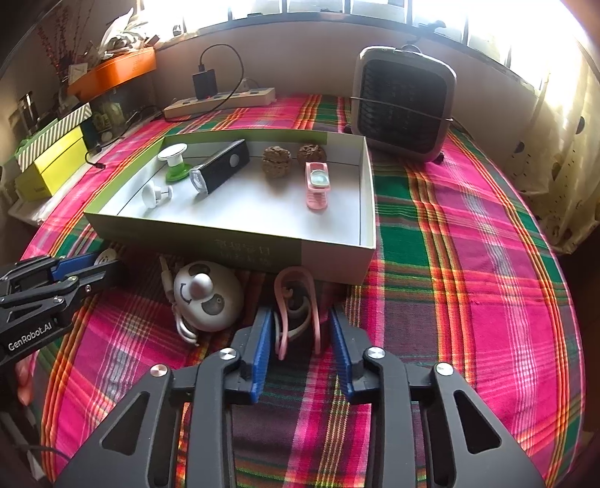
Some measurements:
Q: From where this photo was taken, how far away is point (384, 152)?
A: Around 24 centimeters
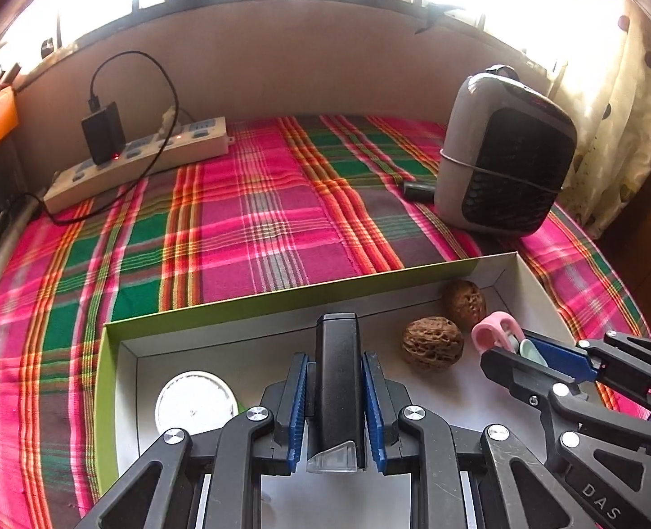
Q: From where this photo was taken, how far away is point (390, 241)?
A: Around 20 centimeters
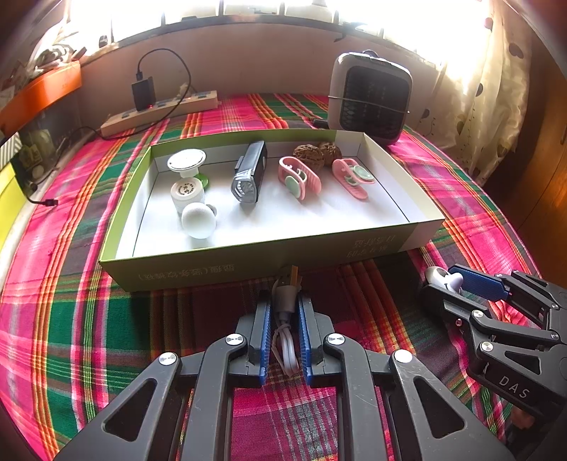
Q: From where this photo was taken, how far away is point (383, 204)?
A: Around 19 centimeters
